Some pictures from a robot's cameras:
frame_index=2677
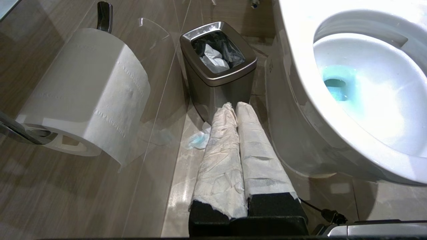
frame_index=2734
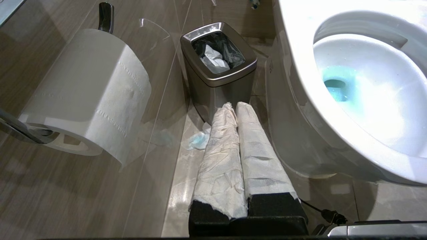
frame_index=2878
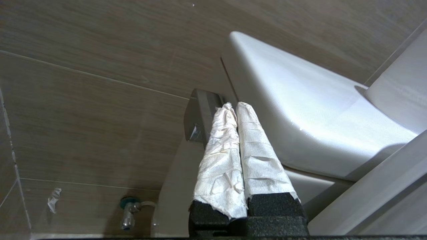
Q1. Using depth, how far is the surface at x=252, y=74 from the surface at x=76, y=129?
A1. Around 39.0 cm

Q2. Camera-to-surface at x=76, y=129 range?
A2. Around 41.4 cm

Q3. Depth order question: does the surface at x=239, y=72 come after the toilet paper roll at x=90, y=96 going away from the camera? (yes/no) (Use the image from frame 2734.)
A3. Yes

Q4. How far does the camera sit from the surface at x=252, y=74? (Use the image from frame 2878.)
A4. Around 16.4 cm

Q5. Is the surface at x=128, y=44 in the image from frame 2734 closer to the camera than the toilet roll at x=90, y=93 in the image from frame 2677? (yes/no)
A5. No

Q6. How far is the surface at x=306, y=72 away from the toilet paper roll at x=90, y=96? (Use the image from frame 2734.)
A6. Around 40.0 cm

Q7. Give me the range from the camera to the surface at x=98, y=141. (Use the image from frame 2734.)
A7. Around 18.7 cm

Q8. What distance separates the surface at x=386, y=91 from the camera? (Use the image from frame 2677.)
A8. Around 56.8 cm

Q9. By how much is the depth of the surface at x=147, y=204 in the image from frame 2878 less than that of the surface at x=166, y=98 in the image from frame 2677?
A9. 8.5 cm

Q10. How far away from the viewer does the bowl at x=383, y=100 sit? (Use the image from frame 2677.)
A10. Around 56.4 cm

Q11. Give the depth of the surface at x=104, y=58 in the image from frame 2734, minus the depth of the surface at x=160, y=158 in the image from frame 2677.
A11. -43.2 cm

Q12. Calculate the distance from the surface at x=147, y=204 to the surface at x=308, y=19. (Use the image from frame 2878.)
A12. Around 54.3 cm

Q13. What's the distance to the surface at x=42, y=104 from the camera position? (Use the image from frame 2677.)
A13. Around 17.4 cm

